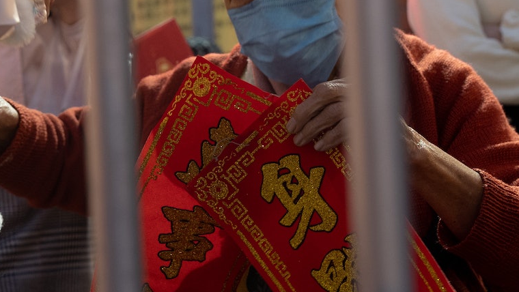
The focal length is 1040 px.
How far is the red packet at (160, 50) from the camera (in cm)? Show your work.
Endpoints: (134, 77), (190, 46)
Physical size ≈ 13.9 cm
Size in the image = √((190 - 134)² + (77 - 46)²) = 64 px
Depth = focal length × physical size / size in the image = 1040 × 13.9 / 64 = 225.9 cm
